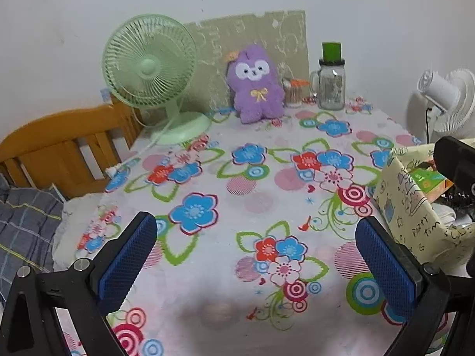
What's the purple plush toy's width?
5in
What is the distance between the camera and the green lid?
23in
